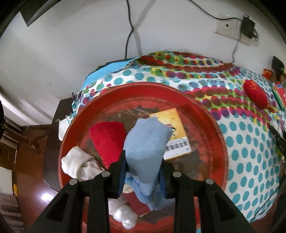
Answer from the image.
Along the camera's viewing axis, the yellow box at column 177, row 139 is 16.6 cm out.
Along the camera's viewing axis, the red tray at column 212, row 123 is 16.1 cm out.
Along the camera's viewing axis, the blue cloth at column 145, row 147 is 10.0 cm out.
